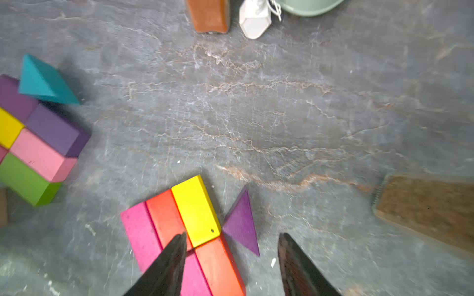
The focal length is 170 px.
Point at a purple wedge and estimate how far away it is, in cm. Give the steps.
Pixel: (241, 225)
Edge pixels: (222, 226), (253, 220)
Span in pixels = √((253 - 222)² + (226 - 220)²) = 32 px
Real span ≈ 3.0 cm
Depth = focal length × real span / span in pixels = 170 × 3.0 / 32 = 15.9 cm
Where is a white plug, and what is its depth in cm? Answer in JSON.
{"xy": [254, 20], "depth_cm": 16.6}
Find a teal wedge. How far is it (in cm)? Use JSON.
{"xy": [43, 82], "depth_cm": 17.1}
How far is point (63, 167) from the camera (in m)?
0.184
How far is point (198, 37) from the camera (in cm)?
19.8
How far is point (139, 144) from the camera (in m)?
0.192
